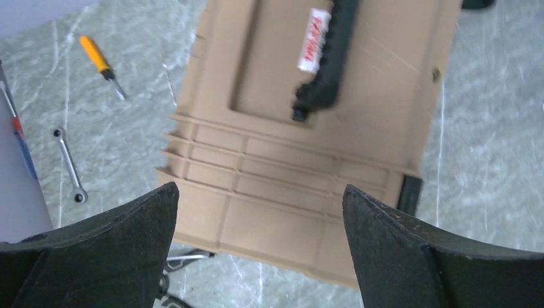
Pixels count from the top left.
Estimate how far from the lens the lid at x=289, y=180 is.
It's roughly 243 millimeters from the lens.
depth check: the orange screwdriver at x=99, y=64 vs the red-and-white label at x=312, y=40, which is farther
The orange screwdriver, I'd say.
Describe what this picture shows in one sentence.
A tan plastic case with a black handle and a red-and-white label sits on a speckled grey surface, with a wrench and an orange-handled tool to its left and two dark gripper fingers in the foreground.
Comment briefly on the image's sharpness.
Slightly blurry and soft.
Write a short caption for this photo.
A gripper hovers over a tan case with hand tools lying nearby.
